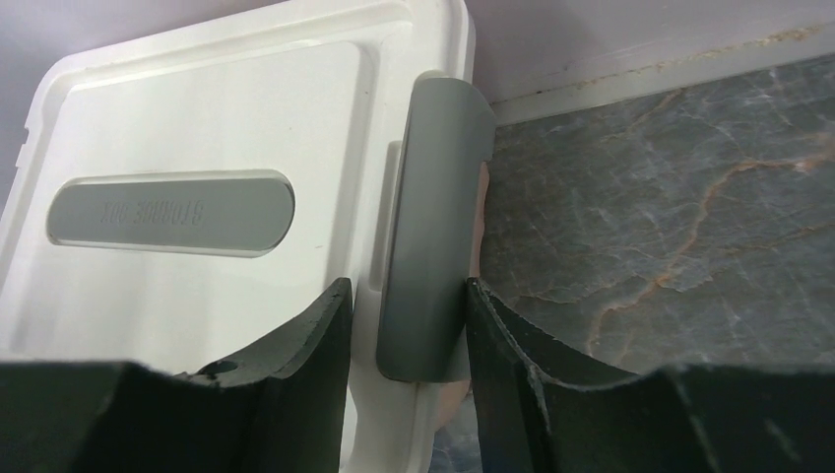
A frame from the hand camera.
Q1. Which horizontal direction does the grey latch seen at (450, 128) take toward the lid in this image, right or left?
A1. left

Q2. Does the grey latch come in narrower than 6 cm? Yes or no?
A2. Yes.

